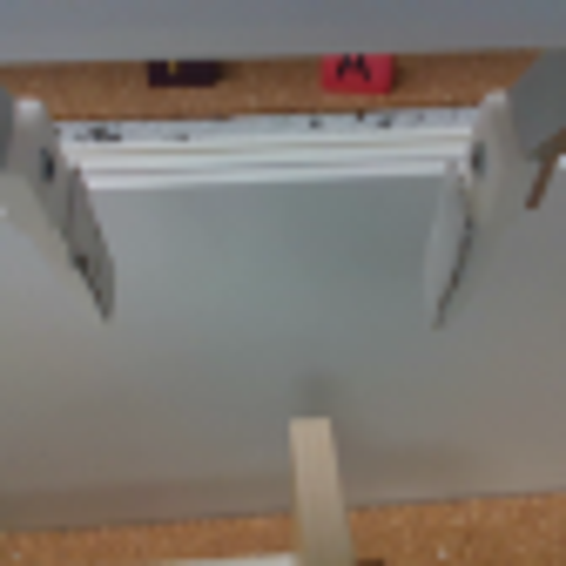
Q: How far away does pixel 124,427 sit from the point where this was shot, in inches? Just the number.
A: 15.7
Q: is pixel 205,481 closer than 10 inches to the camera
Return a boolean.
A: false
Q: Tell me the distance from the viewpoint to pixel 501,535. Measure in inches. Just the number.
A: 17.1
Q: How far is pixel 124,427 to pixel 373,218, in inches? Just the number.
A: 7.3
